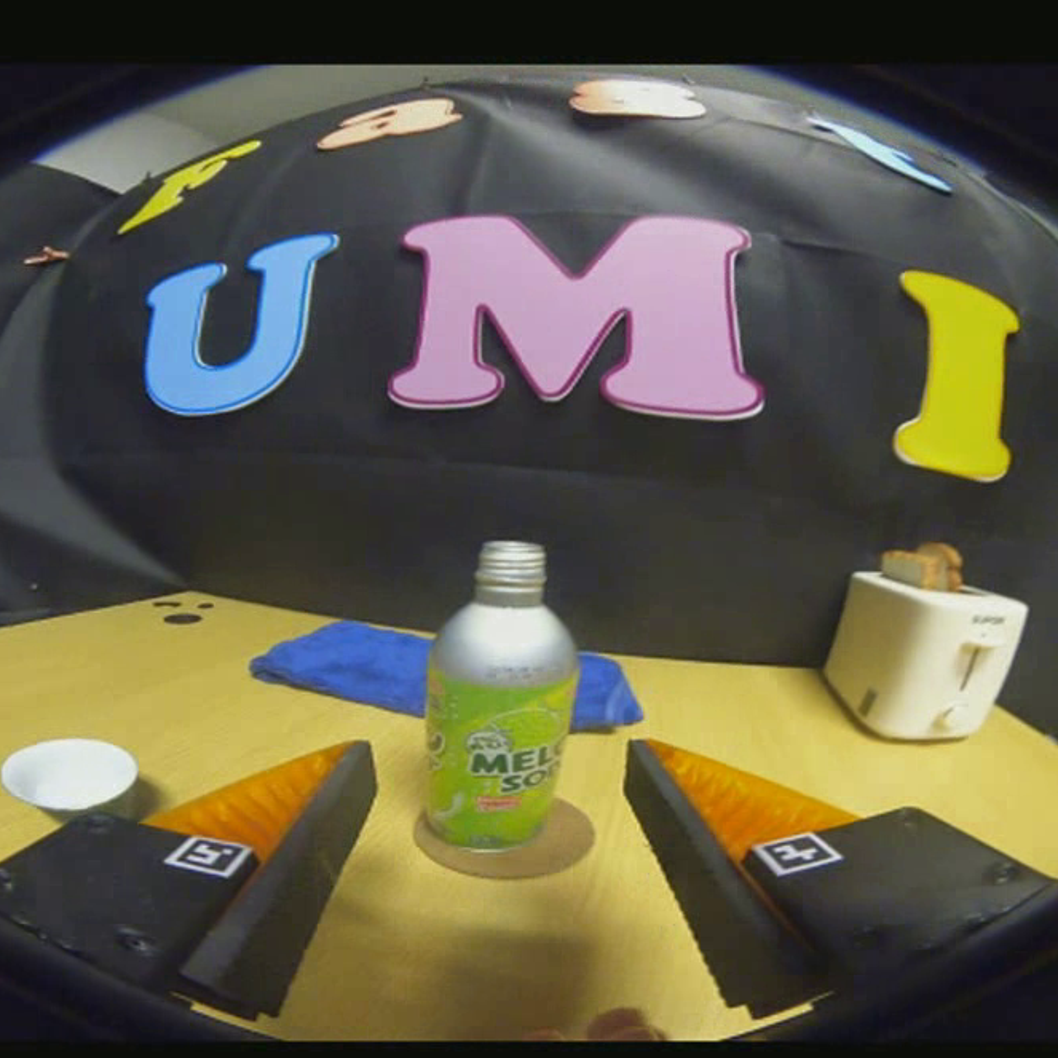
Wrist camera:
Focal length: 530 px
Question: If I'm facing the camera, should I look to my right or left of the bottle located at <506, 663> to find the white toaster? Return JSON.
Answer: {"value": "left"}

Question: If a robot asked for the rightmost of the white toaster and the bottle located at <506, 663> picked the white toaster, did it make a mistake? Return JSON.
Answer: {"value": "no"}

